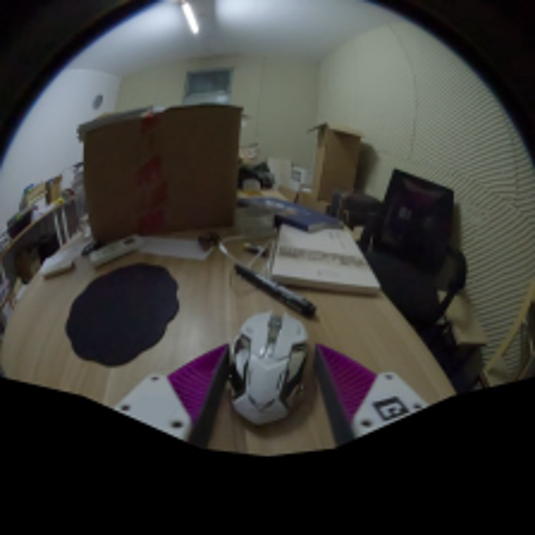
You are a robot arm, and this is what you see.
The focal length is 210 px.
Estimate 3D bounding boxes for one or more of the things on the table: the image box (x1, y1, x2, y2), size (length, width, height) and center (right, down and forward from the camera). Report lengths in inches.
white computer mouse: [229, 313, 308, 425]; [4.0, 2.5, 1.4]; [0.0, 3.5, 6.6] in

